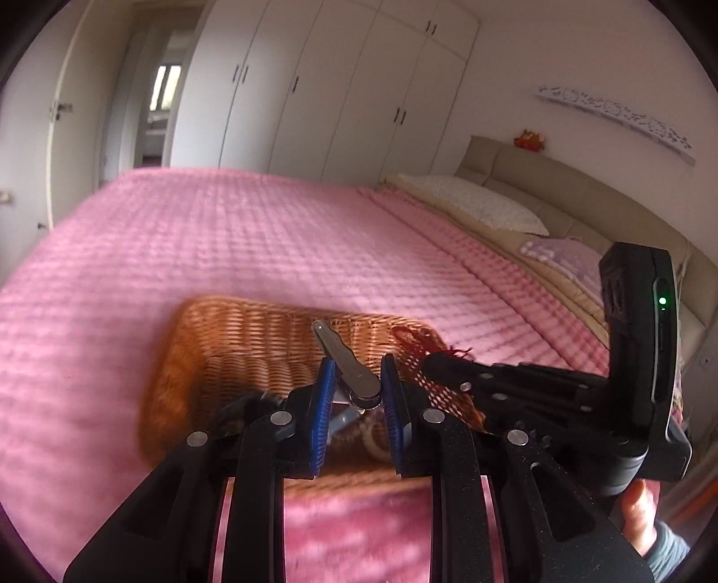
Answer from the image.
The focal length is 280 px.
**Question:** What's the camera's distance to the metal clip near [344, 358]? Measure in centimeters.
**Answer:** 13.4 centimeters.

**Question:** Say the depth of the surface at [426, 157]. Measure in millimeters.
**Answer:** 2179 millimeters.

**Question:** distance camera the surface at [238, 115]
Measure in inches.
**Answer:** 55.2 inches.

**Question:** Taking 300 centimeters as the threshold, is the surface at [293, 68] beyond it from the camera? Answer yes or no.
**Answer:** No.

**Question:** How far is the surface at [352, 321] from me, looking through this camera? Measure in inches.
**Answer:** 12.2 inches.

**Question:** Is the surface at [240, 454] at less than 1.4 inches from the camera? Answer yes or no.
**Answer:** No.

